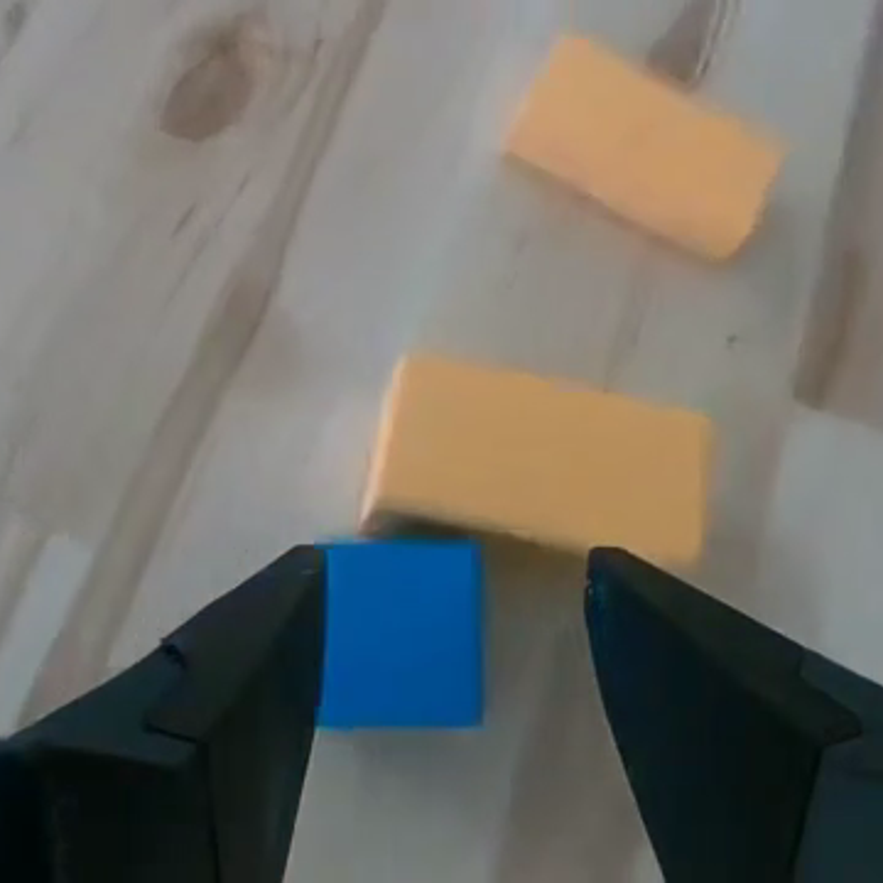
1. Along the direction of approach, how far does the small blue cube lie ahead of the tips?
1.7 cm
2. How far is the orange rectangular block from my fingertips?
3.9 cm
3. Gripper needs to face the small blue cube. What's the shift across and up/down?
Left: 1.0 cm, then down: 1.8 cm
